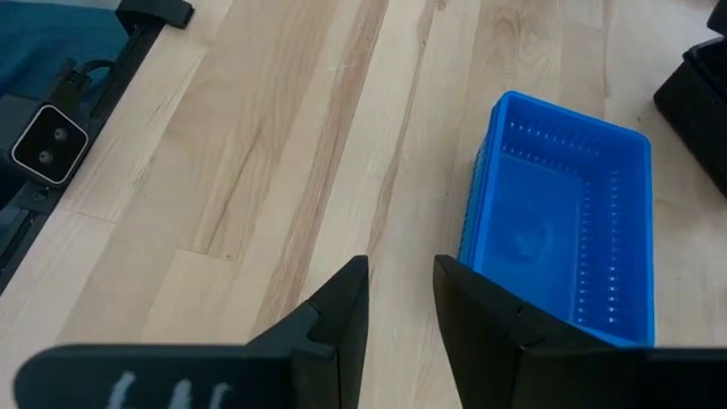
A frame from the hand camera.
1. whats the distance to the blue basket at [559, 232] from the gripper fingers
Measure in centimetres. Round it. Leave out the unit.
24
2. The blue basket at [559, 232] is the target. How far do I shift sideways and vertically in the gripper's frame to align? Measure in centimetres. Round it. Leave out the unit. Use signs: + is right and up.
15, -7
